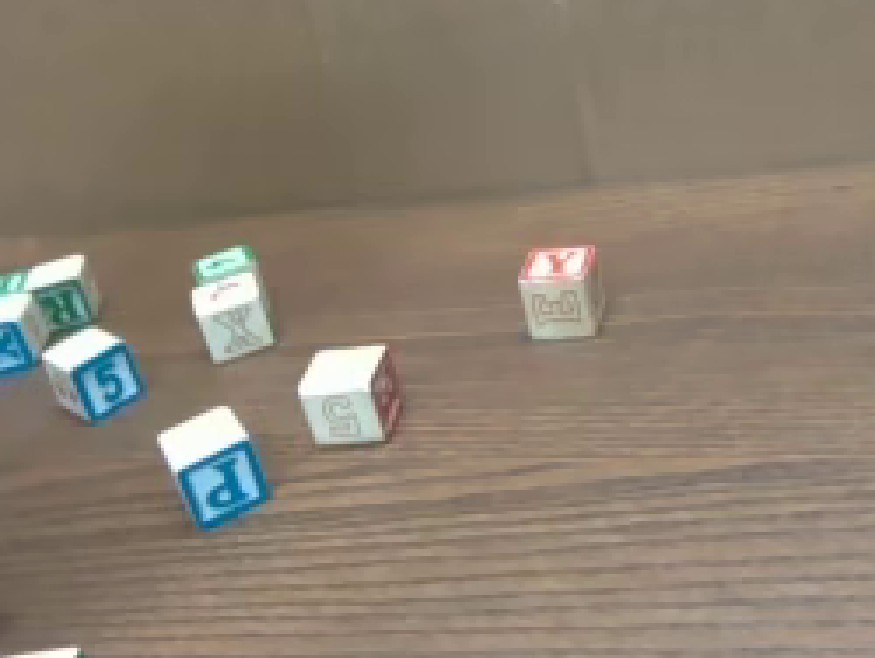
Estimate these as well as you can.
Of the two, the small pale cube at x=92, y=372 and the stray cube at x=351, y=386, the farther is the small pale cube.
